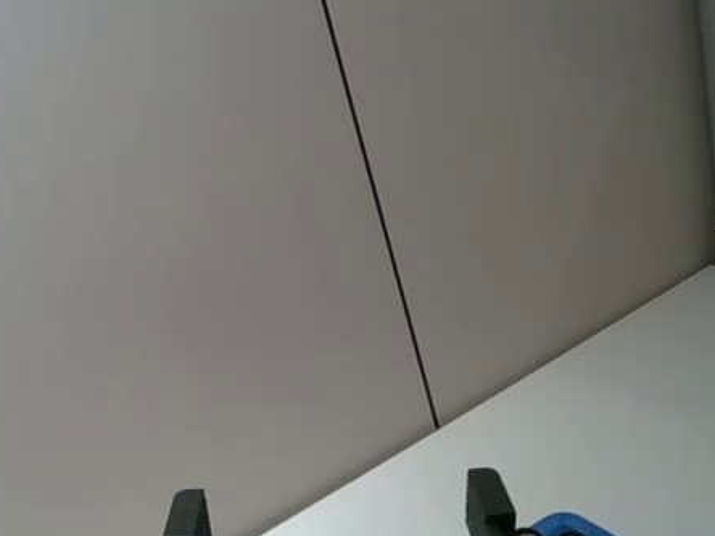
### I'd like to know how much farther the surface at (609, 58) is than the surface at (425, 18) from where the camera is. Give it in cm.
around 11.2 centimetres

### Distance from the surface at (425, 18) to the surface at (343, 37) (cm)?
around 8.2 centimetres

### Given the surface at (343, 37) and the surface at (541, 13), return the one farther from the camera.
the surface at (541, 13)

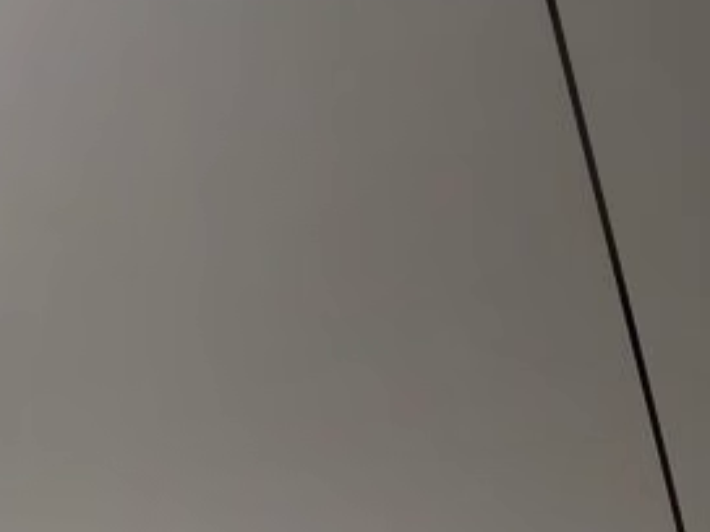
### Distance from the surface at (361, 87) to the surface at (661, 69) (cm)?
around 15.7 centimetres

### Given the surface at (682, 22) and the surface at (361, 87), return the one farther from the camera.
the surface at (361, 87)

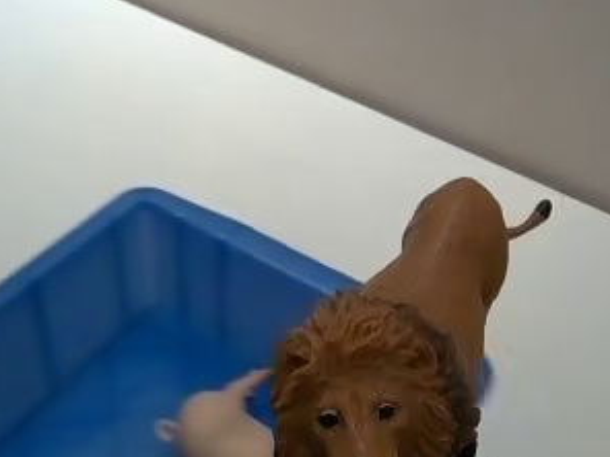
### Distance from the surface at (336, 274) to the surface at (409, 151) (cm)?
around 20.1 centimetres

